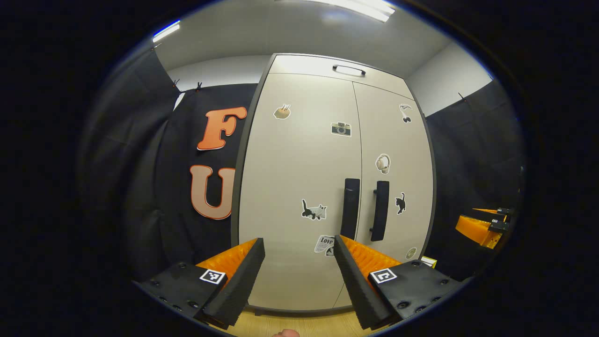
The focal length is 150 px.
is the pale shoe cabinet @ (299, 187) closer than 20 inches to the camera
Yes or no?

Yes.

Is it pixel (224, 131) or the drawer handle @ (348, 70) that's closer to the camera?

The drawer handle @ (348, 70).

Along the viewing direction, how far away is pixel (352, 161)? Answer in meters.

~0.330 meters.

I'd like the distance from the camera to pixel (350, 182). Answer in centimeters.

~29.6 centimeters.

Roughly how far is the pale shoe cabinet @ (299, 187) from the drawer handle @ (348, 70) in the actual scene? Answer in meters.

~0.489 meters.

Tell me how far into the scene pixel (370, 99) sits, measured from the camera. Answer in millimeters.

~367 millimeters.

